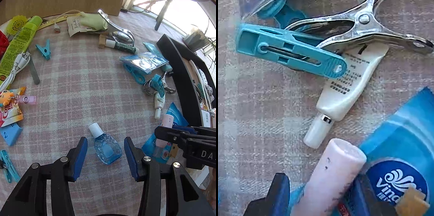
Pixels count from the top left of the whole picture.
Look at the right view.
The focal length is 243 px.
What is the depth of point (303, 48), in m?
0.107
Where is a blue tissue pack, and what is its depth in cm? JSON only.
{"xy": [422, 166], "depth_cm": 11.5}
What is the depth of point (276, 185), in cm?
10.4
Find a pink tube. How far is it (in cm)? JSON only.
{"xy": [327, 185], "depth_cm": 10.9}
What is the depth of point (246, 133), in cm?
15.4
